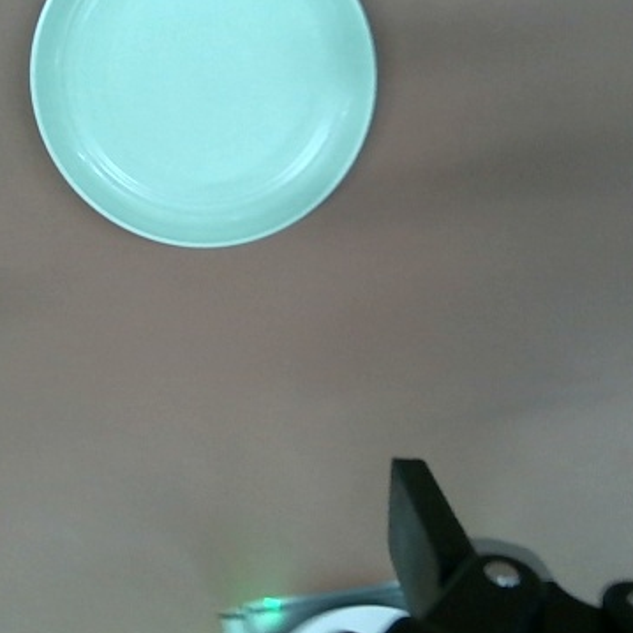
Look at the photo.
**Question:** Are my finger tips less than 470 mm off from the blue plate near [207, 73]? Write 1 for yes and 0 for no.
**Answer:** 1

